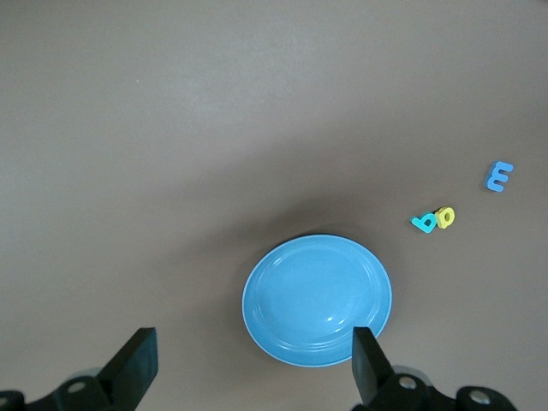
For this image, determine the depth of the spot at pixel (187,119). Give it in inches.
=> about 15.2 in
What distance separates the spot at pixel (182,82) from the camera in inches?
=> about 14.8 in
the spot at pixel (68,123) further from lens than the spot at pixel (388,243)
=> no
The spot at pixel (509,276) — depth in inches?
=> about 18.2 in
